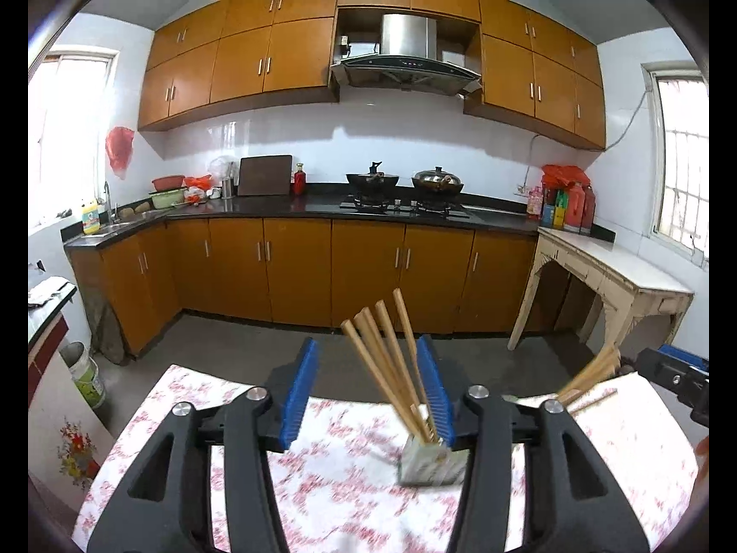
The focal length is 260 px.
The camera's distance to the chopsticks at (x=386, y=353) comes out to 26 cm.
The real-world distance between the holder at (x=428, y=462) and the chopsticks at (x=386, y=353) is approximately 14 cm.
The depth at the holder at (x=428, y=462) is 24 cm.
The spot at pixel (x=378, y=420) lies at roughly 39 cm from the camera.
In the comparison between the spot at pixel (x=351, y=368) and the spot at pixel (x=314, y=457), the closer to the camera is the spot at pixel (x=314, y=457).
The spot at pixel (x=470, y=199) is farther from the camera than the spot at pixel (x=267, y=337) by 26 cm.
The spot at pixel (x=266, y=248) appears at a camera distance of 140 cm.
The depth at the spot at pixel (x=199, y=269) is 147 cm.
